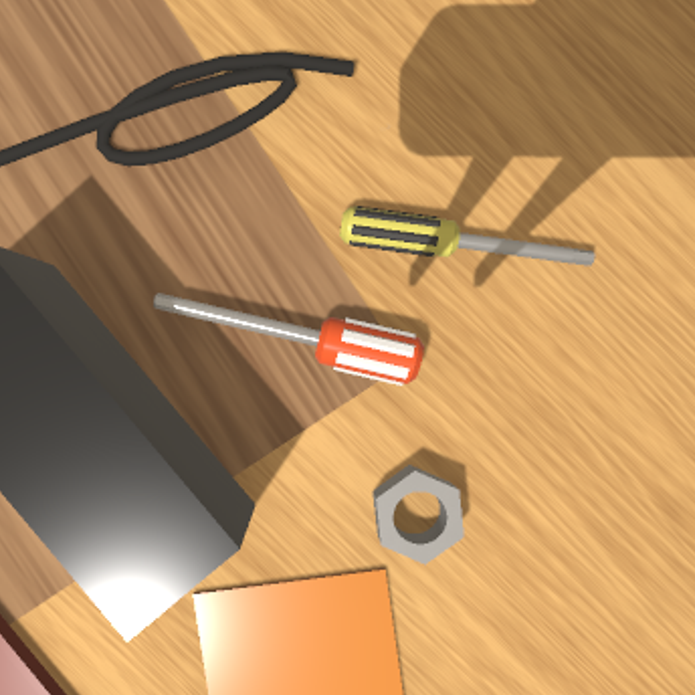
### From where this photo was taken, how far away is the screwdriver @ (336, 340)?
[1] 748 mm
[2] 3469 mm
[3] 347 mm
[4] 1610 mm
3

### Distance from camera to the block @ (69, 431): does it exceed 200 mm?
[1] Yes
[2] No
1

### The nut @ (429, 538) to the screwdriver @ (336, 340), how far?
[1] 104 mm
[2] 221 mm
1

